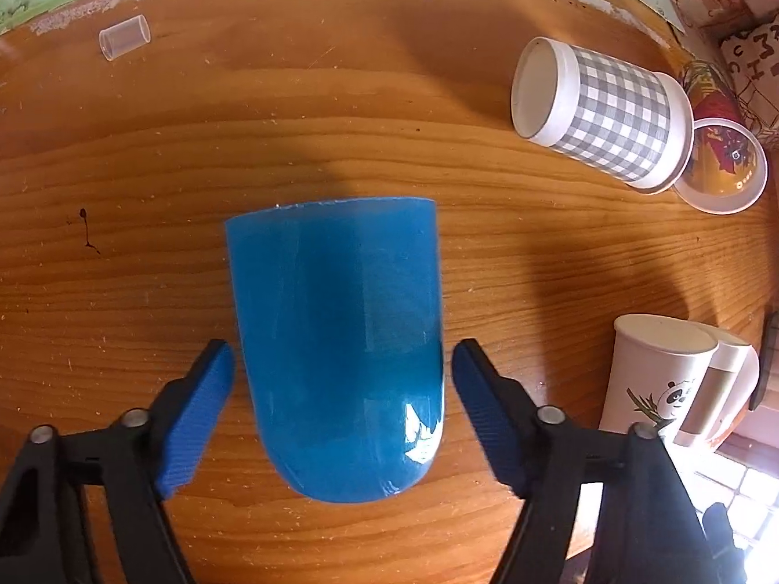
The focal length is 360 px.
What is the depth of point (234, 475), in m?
0.146
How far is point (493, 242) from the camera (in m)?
0.159
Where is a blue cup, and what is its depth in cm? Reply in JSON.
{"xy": [334, 283], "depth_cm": 9.2}
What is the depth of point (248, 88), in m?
0.149
